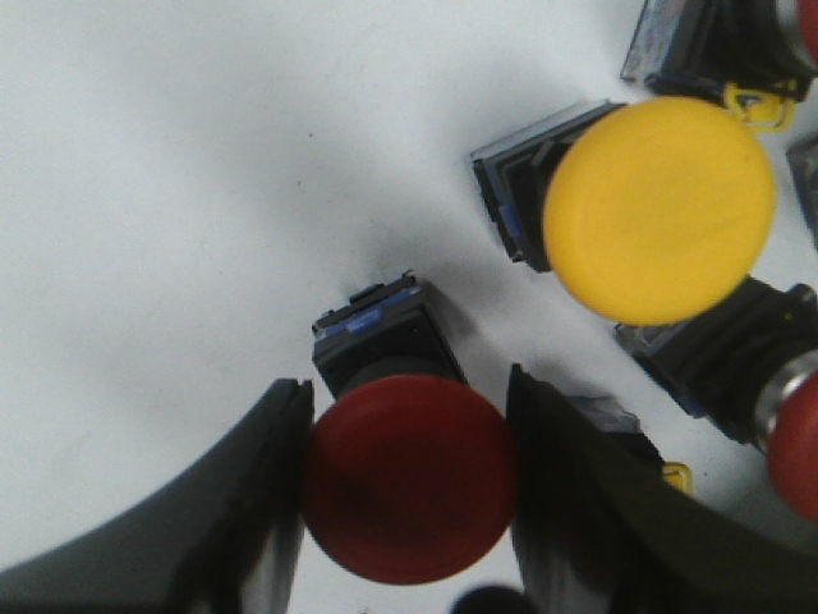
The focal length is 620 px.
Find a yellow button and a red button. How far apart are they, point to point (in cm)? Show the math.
Yellow button: at (657, 220), depth ≈ 10.3 cm
Red button: at (410, 489), depth ≈ 10.4 cm
Difference across the image ≈ 6.0 cm
Depth difference = 10.4 - 10.3 = 0.1 cm
Total distance = √(difference across the image² + depth difference²) = √(6.0² + 0.1²) = 6.0 cm
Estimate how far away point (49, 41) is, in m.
0.159
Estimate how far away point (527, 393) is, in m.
0.117
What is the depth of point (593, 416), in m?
0.183
